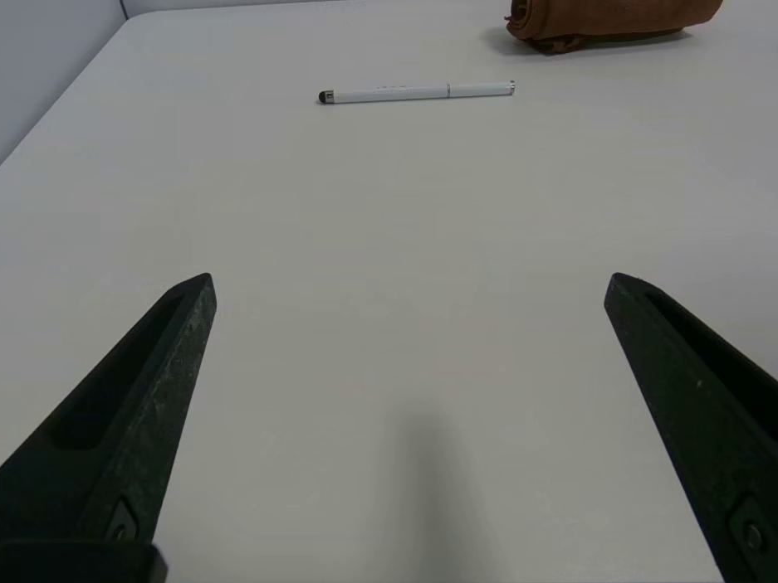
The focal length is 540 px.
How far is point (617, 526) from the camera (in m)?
0.172
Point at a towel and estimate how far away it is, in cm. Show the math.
Pixel: (555, 23)
Edge pixels: (507, 26), (685, 26)
Size in the image = 685 - 507 = 178 px
Actual size ~ 14.2 cm
Depth = focal length * actual size / size in the image = 540 * 14.2 / 178 = 43.1 cm
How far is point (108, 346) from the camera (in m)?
0.240
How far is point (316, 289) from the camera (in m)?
0.257
